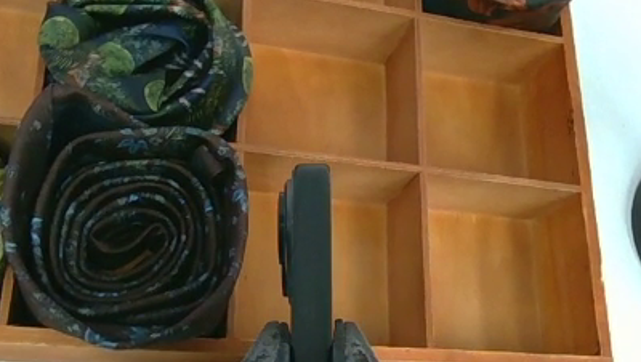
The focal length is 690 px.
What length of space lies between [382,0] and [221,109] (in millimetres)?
153

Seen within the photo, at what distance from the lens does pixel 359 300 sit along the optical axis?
331 mm

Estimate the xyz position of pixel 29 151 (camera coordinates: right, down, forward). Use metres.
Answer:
(-0.099, -0.010, 0.238)

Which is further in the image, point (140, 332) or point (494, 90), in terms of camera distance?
point (494, 90)

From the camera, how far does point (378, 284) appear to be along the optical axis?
1.103 feet

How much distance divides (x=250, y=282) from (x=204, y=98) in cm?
9.1

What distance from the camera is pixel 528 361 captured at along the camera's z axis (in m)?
0.293

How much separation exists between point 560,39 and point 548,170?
69 millimetres

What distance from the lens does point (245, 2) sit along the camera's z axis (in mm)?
325

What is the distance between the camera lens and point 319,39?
368 mm

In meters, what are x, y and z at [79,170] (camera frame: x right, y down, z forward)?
(-0.096, -0.004, 0.277)

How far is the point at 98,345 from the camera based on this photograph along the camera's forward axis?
228mm

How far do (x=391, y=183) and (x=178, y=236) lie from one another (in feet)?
0.339

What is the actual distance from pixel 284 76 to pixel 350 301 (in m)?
0.124

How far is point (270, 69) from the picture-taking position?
36.9 cm

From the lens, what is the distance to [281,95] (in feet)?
1.196

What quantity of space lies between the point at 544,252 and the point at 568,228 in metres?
0.023

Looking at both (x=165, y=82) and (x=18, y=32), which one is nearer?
(x=165, y=82)

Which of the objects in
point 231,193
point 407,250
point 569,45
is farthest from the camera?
point 569,45

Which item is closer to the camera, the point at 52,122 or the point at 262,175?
the point at 52,122

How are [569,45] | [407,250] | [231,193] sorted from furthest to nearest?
[569,45], [407,250], [231,193]

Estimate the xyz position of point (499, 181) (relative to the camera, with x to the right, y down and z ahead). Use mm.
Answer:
(84, 1, 326)

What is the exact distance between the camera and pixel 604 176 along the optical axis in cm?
40.4
